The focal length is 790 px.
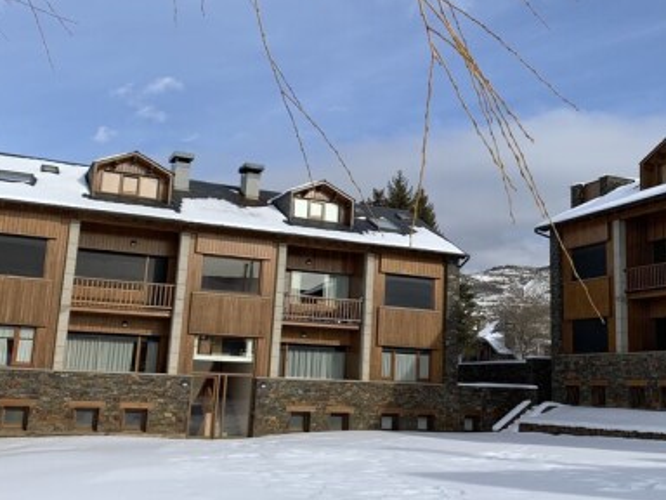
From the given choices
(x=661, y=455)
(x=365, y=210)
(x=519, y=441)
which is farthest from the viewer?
(x=519, y=441)

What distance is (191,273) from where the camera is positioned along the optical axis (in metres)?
26.7

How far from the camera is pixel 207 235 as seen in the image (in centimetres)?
2716

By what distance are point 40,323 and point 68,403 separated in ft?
8.37

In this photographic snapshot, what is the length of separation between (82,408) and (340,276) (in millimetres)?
9994

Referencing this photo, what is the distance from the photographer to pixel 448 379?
29.3m

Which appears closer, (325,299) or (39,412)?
(39,412)

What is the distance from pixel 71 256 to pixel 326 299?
8578 mm

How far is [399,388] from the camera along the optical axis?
28.4 meters

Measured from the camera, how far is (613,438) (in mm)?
22813

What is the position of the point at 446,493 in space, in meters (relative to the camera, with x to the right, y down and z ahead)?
(1.40, 3.00, 9.73)

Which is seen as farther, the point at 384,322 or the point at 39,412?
the point at 384,322

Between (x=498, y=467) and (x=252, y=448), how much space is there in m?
7.02

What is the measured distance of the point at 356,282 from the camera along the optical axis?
97.2 ft

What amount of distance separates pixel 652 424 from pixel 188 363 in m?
14.7

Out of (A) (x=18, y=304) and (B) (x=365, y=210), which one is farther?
(A) (x=18, y=304)

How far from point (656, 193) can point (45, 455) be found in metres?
20.3

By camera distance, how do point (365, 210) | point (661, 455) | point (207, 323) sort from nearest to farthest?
1. point (365, 210)
2. point (661, 455)
3. point (207, 323)

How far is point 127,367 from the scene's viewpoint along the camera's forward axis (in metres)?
26.4

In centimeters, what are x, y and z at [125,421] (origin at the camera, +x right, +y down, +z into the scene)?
(-632, 524, 2517)

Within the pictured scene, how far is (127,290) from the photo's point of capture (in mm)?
26246

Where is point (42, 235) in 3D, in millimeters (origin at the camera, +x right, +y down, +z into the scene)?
(-8868, -470, 25181)

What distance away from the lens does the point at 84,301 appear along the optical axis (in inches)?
1008
